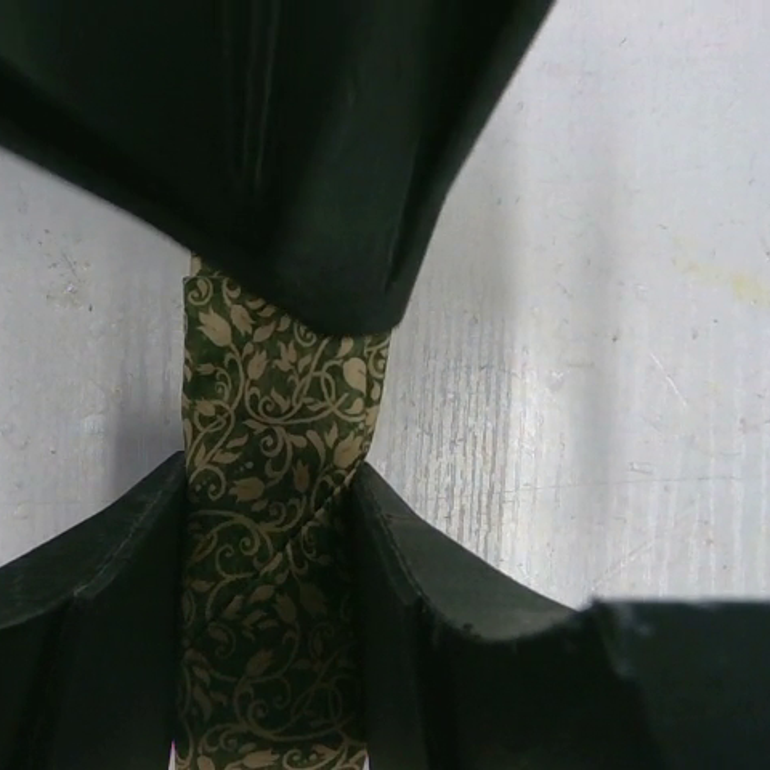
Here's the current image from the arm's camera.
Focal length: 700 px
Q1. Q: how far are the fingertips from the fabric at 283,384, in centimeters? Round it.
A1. 3 centimeters

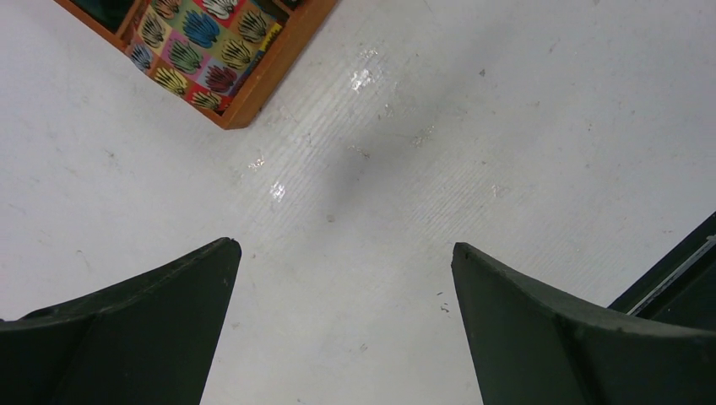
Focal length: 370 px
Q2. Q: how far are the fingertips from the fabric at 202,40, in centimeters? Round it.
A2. 15 centimeters

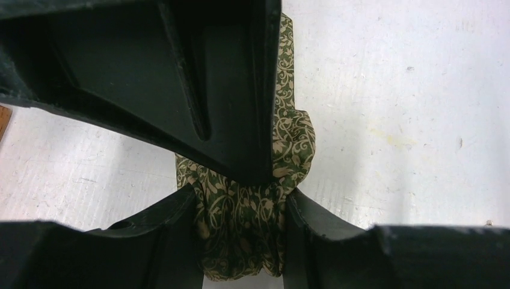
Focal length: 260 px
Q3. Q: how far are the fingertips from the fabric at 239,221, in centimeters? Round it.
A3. 4 centimeters

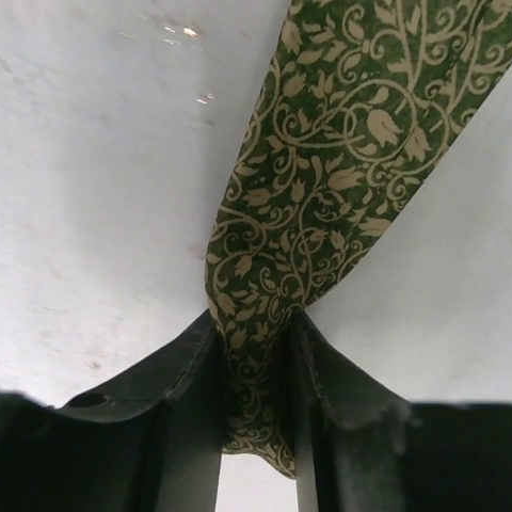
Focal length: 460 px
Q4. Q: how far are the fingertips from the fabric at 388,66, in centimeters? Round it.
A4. 8 centimeters

